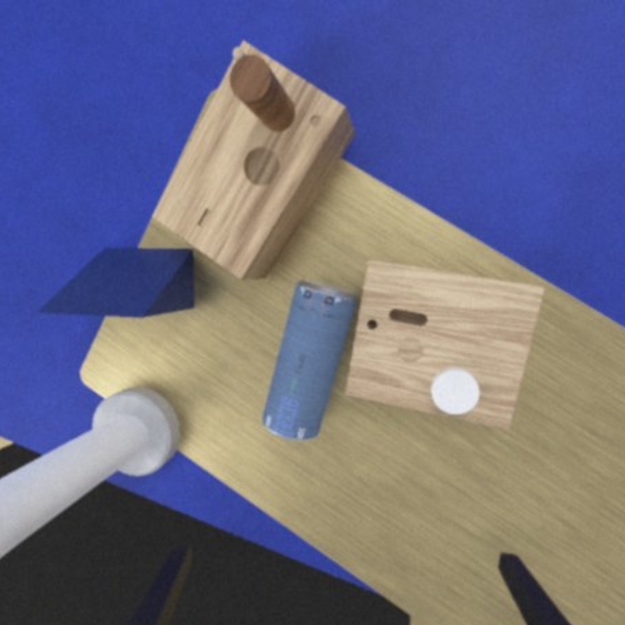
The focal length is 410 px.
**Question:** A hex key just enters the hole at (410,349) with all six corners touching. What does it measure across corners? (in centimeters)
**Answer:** 2.0

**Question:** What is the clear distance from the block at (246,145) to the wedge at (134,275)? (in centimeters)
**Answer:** 1.7

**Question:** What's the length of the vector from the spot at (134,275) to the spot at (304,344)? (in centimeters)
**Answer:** 17.0

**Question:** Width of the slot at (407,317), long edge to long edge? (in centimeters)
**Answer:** 1.0

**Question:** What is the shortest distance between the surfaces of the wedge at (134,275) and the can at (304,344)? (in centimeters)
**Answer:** 10.0

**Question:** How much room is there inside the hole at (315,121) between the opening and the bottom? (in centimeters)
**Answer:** 0.4

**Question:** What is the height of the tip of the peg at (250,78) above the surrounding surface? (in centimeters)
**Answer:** 5.7

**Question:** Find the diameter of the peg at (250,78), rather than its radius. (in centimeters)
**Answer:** 2.6

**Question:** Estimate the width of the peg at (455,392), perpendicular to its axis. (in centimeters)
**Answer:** 3.5

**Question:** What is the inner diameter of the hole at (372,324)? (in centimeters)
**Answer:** 0.8

